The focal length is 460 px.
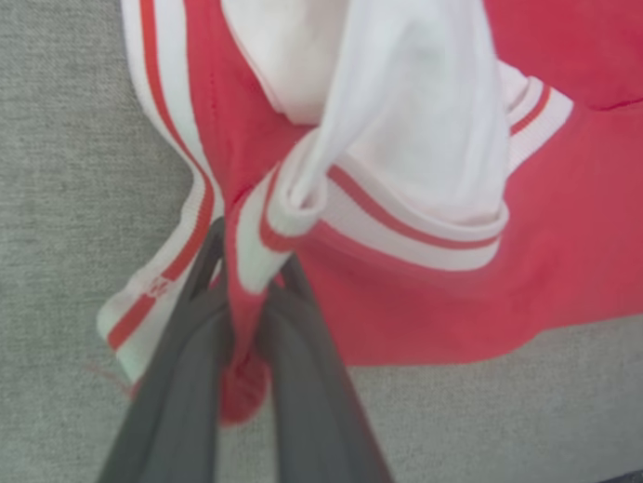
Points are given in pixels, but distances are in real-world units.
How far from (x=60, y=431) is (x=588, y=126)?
0.692 ft

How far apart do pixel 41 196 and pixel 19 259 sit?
0.019 m

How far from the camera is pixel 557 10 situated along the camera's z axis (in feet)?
0.558

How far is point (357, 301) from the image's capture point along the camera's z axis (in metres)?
0.150

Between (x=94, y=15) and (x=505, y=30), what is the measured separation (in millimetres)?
139

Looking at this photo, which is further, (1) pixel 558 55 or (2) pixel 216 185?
(1) pixel 558 55

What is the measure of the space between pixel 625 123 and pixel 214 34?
6.34 inches

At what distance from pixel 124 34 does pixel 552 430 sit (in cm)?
21.9

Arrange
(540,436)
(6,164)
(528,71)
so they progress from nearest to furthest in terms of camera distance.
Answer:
(6,164) < (528,71) < (540,436)

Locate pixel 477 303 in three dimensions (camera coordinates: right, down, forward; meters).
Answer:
(0.053, 0.021, 0.166)

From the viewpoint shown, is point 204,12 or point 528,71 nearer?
point 204,12

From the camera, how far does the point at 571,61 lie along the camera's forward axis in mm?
174

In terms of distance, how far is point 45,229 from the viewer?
12.2 cm

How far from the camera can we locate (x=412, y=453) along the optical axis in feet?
0.591

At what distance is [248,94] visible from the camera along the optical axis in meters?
0.121

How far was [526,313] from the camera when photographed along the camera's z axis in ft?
0.579

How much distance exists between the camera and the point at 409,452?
18.0 centimetres

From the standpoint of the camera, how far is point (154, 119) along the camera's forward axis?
123mm

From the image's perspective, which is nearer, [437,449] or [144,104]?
[144,104]

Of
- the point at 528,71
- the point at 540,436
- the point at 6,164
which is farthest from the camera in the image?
the point at 540,436

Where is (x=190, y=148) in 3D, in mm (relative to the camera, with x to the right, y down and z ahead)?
(-36, -26, 122)

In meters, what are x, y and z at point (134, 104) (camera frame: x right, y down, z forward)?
(-0.055, -0.040, 0.125)
